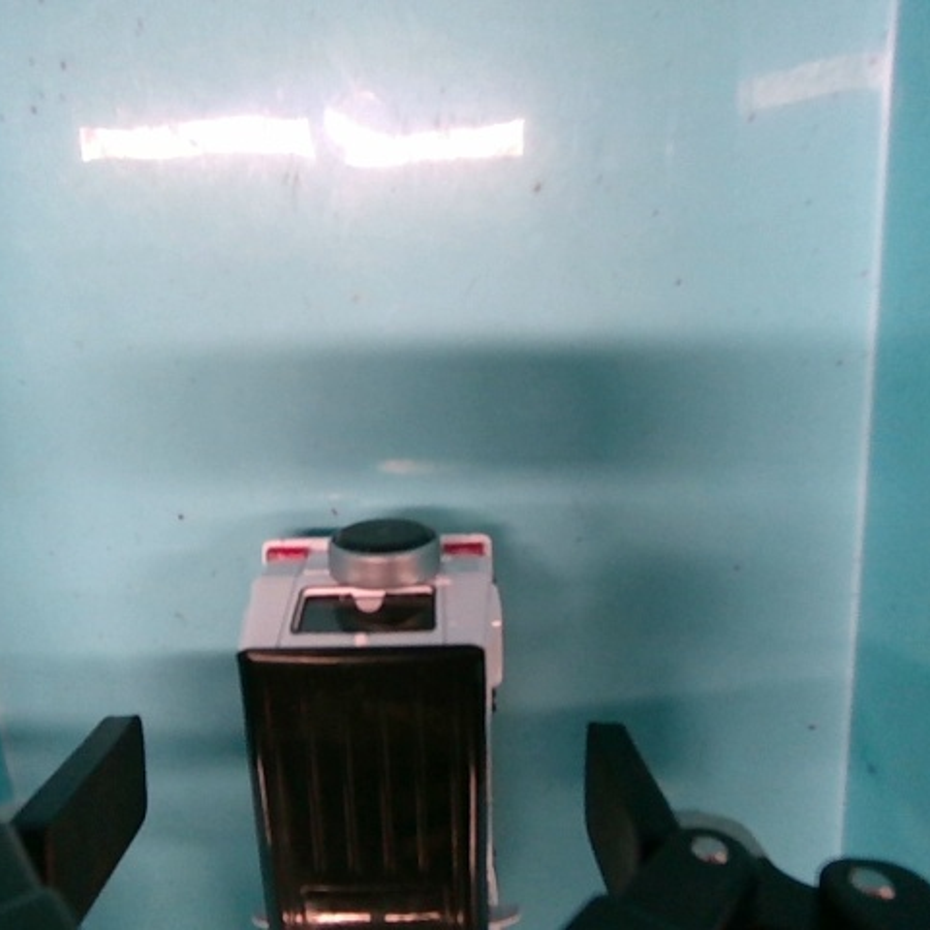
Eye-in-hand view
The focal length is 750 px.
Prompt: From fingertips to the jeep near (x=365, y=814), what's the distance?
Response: 2.7 centimeters

